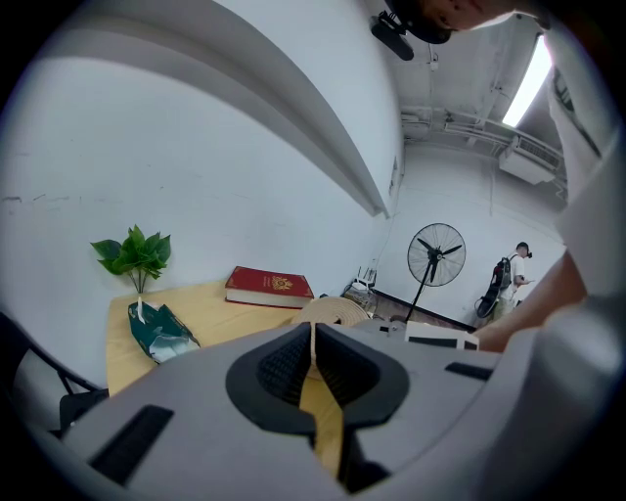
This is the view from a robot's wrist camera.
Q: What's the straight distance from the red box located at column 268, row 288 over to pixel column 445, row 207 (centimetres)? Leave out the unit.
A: 318.4
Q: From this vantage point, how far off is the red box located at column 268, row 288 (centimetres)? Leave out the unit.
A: 45.4
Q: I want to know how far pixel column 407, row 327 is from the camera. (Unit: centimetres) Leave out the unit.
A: 13.3
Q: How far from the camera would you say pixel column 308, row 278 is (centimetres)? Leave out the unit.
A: 104.3
